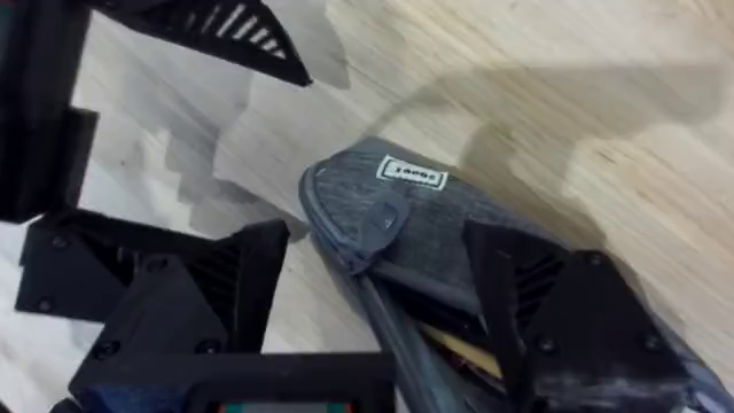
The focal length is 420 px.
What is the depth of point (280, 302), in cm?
31.0
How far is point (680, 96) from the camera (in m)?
0.227
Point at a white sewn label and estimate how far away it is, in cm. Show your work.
Position in the image: (396, 170)
Endpoints: (380, 165), (444, 184)
Span in the image = sqrt((444 - 380)**2 + (184 - 165)**2) = 67 px
Real span ~ 3.7 cm
Depth = focal length * real span / span in the image = 420 * 3.7 / 67 = 23.2 cm
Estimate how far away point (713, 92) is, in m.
0.223
